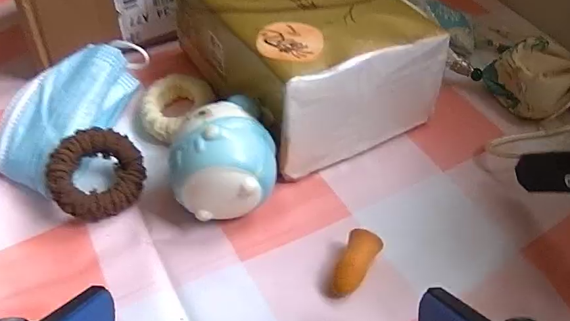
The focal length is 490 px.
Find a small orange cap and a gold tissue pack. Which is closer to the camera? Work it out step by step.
Small orange cap: pixel (356, 254), depth ≈ 19.1 cm
Gold tissue pack: pixel (304, 30), depth ≈ 21.3 cm
Compare the depths: 19.1 < 21.3
Closer to the camera: small orange cap
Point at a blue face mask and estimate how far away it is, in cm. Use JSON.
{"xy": [68, 108], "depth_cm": 22.4}
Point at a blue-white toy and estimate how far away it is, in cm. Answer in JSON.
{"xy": [223, 169], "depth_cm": 18.9}
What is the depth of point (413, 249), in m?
0.21
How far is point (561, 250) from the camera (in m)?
0.20
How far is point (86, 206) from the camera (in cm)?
20.4
